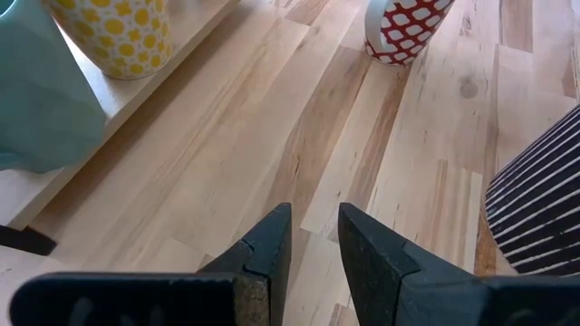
For a straight-on approach to the yellow-dotted mug at (118, 28), shift the end effector 13.0 centimeters left and 7.6 centimeters up.
The side of the gripper that the teal mug at (53, 117) is on is the left.
In the gripper's forward direction, the gap from the tips to the teal mug at (53, 117) measures 7.5 centimeters.
The remaining forward travel before the fingers are even with the yellow-dotted mug at (118, 28) is 12.3 centimeters.
